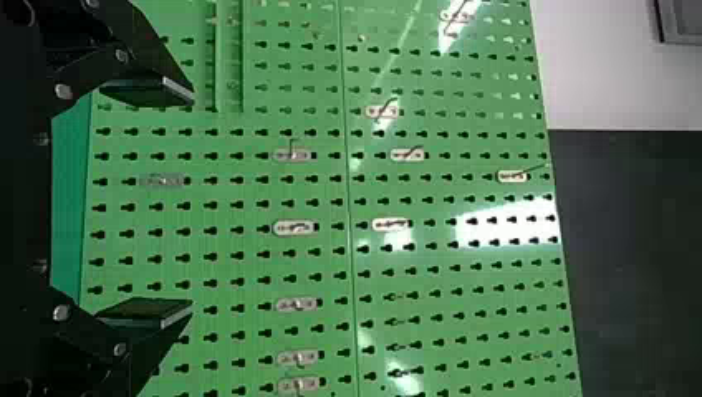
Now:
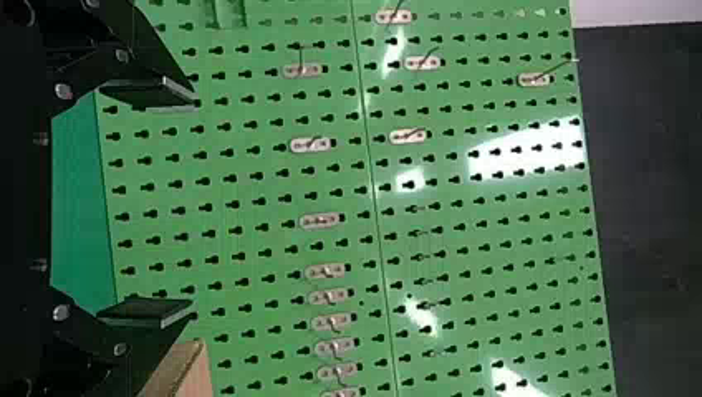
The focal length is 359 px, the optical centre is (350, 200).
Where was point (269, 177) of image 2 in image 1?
[249, 257]
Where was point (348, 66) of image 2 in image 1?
[336, 154]
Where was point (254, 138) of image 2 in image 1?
[239, 217]
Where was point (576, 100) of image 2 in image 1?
[552, 195]
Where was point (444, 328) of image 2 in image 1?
out of view
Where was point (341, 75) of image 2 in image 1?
[329, 162]
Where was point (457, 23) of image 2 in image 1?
[441, 121]
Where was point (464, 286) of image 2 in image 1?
[437, 378]
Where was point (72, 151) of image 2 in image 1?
[54, 221]
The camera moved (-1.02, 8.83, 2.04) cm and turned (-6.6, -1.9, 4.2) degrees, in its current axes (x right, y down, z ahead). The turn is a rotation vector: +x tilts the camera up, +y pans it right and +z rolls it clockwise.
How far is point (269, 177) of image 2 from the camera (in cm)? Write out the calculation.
Match in image 1: (249, 257)
Lens distortion: small
Corrected for the turn = (249, 257) rotated by (6.6, 1.9, -4.2) degrees = (266, 222)
Disparity in y = 222 - 177 = 45 px
Pixels from centre = 222 - 200 = 22 px
Depth = (focal length · move down - pixels from centre · move ahead) / disparity = (359 · 8.83 - 22 · 2.04) / 45 = (3169.97 - 44.88) / 45 = 3125.09 / 45 = 69.4 cm
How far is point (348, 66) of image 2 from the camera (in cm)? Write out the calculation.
Match in image 1: (336, 154)
Lens distortion: small
Corrected for the turn = (336, 154) rotated by (6.6, 1.9, -4.2) degrees = (343, 112)
Disparity in y = 112 - 66 = 46 px
Pixels from centre = 112 - 200 = -88 px
Depth = (focal length · move down - pixels from centre · move ahead) / disparity = (359 · 8.83 - (-88) · 2.04) / 46 = (3169.97 - (-179.52)) / 46 = 3349.49 / 46 = 72.8 cm
